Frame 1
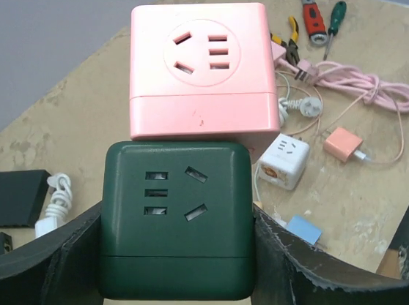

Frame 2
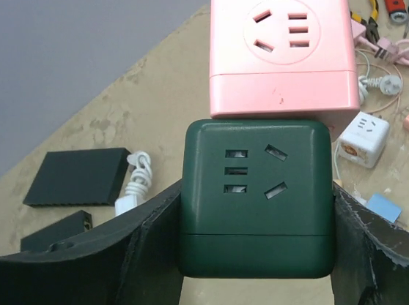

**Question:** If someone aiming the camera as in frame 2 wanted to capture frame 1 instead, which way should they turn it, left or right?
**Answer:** right

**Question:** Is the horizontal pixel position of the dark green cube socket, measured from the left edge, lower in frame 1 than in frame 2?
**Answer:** yes

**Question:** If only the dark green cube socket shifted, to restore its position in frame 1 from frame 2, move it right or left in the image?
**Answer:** left

